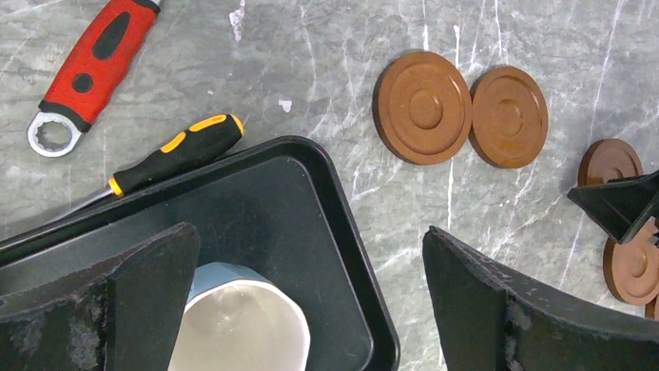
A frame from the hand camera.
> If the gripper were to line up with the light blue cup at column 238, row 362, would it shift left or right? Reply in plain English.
Should be left.
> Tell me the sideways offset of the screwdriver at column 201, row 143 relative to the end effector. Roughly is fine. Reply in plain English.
Best guess: 87 mm to the left.
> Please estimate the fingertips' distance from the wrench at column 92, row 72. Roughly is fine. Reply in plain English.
Around 230 mm to the wrench at column 92, row 72.
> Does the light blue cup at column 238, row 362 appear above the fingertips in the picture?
No.
